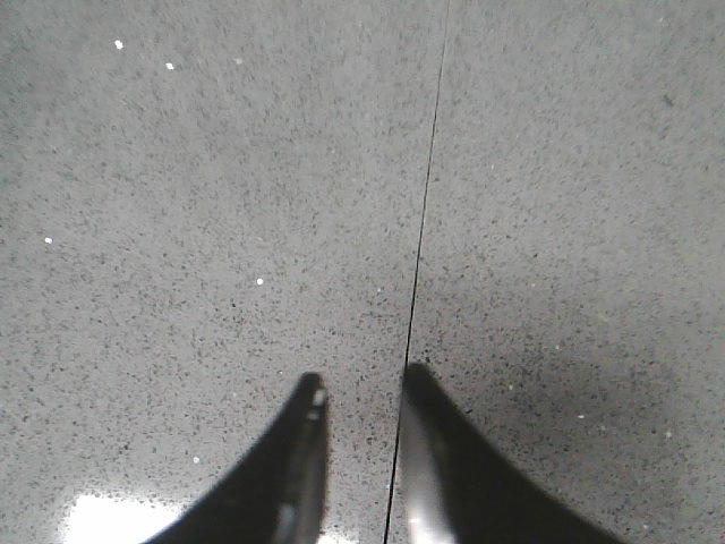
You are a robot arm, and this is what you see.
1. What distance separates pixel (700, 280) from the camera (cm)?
37.2 cm.
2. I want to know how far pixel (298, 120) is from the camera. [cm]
41.6 cm.
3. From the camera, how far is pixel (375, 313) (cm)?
36.8 cm.
